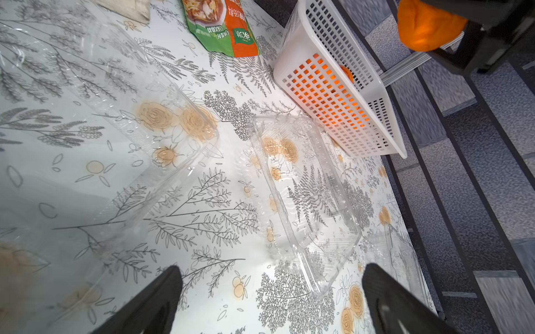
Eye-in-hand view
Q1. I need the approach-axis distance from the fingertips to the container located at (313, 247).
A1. Still 12.4 centimeters.

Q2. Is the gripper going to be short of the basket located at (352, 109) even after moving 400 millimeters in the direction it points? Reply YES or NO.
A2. NO

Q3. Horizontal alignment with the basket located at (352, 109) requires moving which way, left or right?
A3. Right!

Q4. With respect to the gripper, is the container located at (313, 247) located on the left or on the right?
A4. Right, judging by the image.

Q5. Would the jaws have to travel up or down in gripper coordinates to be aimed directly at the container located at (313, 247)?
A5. Move the gripper down.

